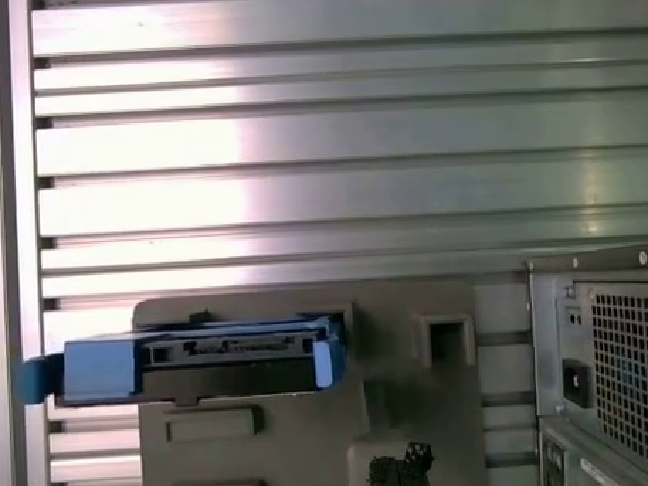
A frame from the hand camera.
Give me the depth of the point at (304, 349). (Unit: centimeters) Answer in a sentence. From the viewpoint of this photo, the point at (304, 349) is 21.0 centimeters away.
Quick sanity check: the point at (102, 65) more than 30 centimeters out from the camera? yep
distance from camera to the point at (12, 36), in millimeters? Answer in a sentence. From where the picture was taken, the point at (12, 36) is about 387 millimeters away.
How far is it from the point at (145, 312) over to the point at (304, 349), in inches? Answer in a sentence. Measured in 3D, the distance from the point at (145, 312) to the point at (304, 349) is 7.3 inches.
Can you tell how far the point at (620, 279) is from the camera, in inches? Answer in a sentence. The camera sees the point at (620, 279) at a depth of 10.1 inches.
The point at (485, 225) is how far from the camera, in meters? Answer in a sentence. The camera is separated from the point at (485, 225) by 0.362 meters.
